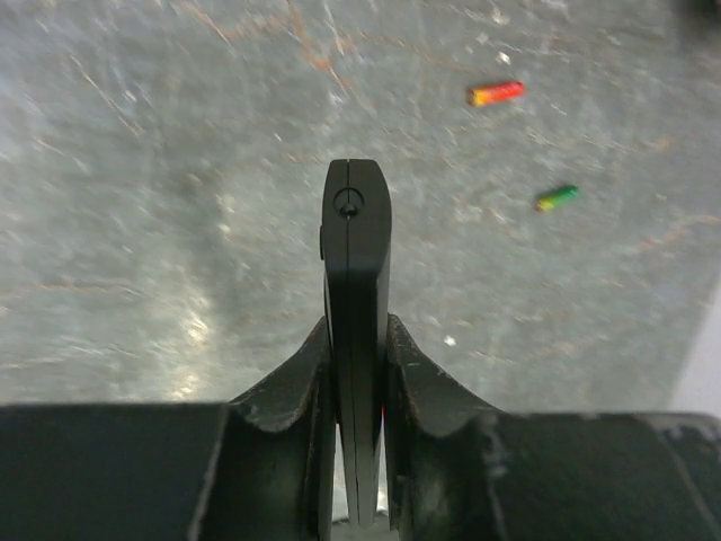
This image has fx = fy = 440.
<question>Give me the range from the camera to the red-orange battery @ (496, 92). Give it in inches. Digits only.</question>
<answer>11.2</answer>
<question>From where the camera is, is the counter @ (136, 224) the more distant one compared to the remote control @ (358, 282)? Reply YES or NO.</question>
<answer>YES</answer>
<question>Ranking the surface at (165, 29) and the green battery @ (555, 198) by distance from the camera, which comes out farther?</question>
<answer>green battery @ (555, 198)</answer>
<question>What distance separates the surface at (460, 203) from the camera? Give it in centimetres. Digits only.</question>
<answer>30.7</answer>
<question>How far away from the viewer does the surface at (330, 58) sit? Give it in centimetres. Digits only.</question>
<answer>23.2</answer>
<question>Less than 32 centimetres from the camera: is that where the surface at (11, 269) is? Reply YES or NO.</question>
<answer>YES</answer>
